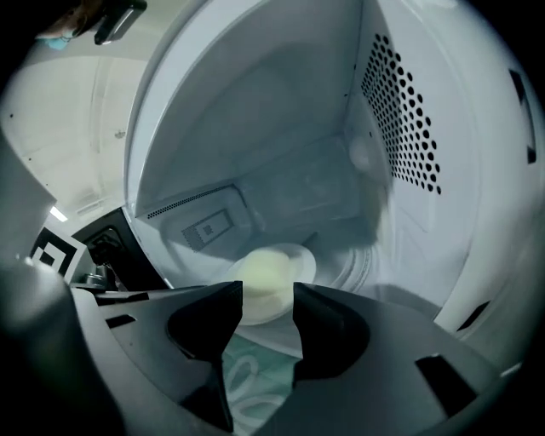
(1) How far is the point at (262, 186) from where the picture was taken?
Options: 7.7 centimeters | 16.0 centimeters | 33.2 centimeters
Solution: 33.2 centimeters
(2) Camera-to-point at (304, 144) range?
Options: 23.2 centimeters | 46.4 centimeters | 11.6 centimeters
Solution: 23.2 centimeters
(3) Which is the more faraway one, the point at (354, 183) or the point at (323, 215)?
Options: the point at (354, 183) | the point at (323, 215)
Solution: the point at (323, 215)
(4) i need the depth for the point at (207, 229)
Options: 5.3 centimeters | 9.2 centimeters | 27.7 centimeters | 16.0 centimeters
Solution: 27.7 centimeters
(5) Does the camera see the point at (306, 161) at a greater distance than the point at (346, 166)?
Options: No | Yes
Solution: Yes
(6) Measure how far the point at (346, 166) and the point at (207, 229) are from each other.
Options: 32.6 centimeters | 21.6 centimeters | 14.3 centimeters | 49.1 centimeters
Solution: 32.6 centimeters
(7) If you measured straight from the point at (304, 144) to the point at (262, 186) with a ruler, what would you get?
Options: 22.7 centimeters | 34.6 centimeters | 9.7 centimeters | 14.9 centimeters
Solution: 14.9 centimeters
